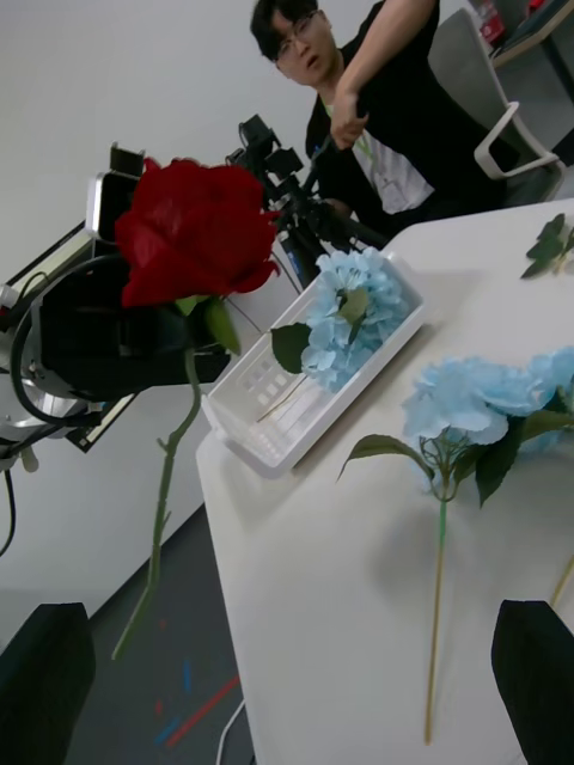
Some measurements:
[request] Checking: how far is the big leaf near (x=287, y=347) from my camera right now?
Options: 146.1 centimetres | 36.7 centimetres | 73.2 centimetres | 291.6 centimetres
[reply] 73.2 centimetres
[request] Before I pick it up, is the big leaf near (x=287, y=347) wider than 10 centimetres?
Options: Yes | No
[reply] No
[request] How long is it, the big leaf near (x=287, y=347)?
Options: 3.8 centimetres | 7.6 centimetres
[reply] 7.6 centimetres
